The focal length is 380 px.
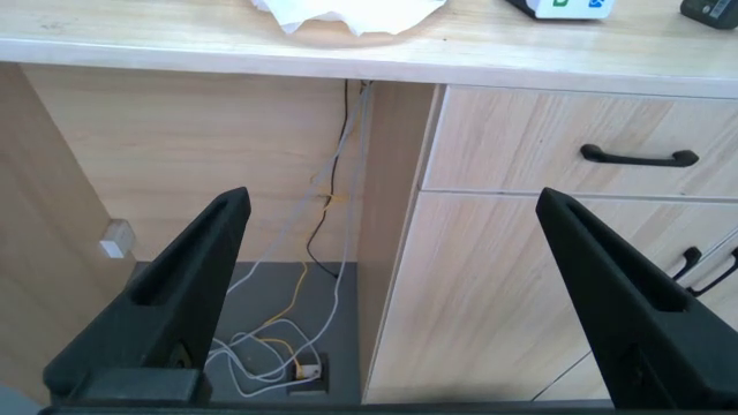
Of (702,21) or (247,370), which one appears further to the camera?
(247,370)

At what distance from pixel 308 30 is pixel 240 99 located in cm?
53.6

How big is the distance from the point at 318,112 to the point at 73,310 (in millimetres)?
781

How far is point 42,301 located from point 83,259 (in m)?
0.147

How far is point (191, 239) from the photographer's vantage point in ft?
0.332

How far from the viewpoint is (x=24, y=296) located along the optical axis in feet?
2.606

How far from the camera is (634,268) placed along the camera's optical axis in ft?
0.312

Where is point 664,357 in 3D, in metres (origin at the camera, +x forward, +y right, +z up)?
(0.075, 0.060, -0.028)

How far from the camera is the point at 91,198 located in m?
0.988

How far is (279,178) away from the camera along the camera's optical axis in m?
1.001

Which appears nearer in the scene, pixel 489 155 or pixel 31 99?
pixel 489 155

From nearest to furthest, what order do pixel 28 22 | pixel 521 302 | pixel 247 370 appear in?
pixel 28 22
pixel 521 302
pixel 247 370

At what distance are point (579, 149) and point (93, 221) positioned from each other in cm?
112.3

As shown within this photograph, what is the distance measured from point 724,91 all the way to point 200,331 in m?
0.510

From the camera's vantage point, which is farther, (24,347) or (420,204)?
(24,347)

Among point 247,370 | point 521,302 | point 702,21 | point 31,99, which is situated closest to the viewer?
point 702,21

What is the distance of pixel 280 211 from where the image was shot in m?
1.094

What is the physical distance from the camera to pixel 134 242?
1.164 meters

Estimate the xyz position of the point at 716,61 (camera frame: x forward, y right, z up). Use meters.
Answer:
(0.367, 0.347, 0.155)

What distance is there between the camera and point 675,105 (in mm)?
380

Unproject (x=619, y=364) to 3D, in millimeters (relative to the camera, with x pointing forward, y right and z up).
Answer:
(89, 61, -35)

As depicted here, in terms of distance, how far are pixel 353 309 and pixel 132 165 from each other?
72.2 centimetres

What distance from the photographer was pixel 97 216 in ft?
3.321
